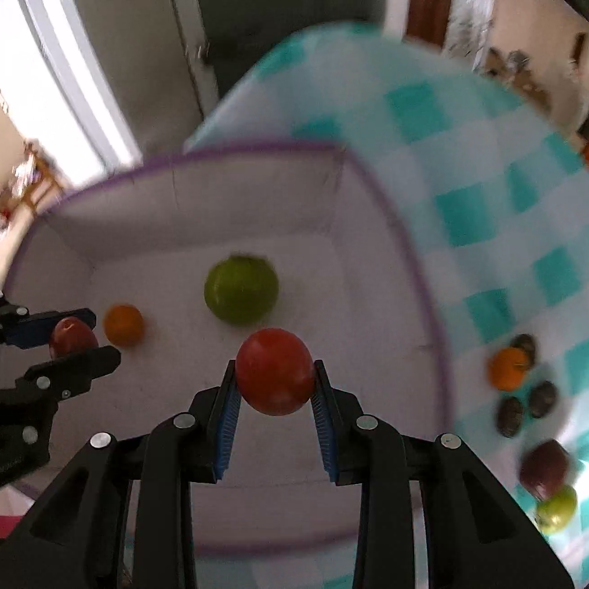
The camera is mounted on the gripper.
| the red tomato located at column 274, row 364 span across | 3 cm |
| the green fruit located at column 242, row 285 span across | 6 cm |
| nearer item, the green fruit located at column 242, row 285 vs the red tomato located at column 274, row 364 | the red tomato |
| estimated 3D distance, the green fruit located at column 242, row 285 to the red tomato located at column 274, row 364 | 13 cm |
